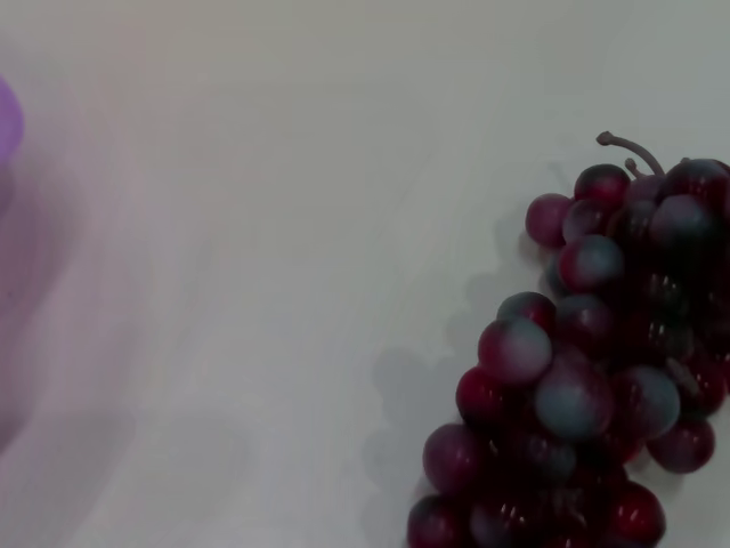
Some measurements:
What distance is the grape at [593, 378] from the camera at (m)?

roughly 0.157m

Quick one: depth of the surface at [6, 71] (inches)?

roughly 9.9in

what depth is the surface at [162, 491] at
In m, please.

roughly 0.196m

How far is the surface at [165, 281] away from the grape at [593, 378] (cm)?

roughly 13.2cm

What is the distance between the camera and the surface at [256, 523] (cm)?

roughly 19.6cm

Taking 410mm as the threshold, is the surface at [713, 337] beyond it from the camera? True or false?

false

